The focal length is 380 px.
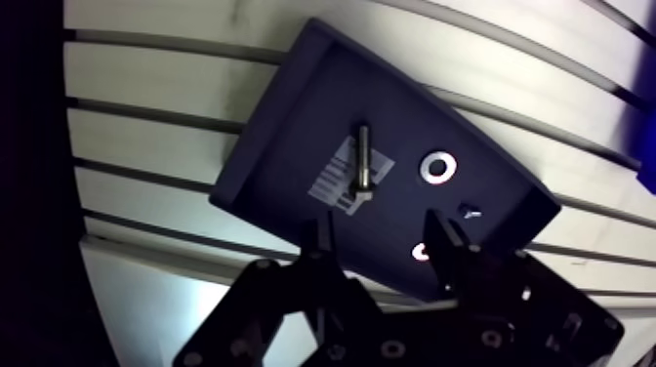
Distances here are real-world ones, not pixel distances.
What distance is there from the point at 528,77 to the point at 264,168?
18.4 centimetres

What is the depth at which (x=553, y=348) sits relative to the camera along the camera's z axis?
3.29 inches

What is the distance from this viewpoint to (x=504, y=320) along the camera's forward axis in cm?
8.7

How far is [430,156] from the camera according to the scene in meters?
0.231

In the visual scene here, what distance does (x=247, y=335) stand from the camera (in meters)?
0.100

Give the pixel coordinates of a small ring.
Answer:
(420, 253)

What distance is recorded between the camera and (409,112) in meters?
0.219

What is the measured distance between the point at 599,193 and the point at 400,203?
0.184m

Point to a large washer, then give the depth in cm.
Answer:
[436, 166], 23.6 cm

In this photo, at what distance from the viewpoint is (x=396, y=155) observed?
0.234 meters

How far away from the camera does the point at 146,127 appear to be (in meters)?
0.235

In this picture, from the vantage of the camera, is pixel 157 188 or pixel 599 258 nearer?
pixel 157 188

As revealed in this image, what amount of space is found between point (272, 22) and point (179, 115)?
3.53 inches

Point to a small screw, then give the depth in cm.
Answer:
(471,210), 25.0 cm

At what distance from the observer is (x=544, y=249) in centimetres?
28.8

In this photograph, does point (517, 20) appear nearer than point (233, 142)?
Yes

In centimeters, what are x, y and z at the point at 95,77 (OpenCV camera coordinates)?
(-14.7, -7.4, 21.4)

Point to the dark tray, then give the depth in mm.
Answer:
[292,127], 226 mm

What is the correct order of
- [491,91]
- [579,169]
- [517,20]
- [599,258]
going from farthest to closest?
[599,258] > [579,169] > [491,91] > [517,20]

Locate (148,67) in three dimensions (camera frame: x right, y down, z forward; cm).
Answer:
(-10.4, -7.6, 21.2)

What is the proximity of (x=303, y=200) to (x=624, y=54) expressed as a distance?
0.262 meters
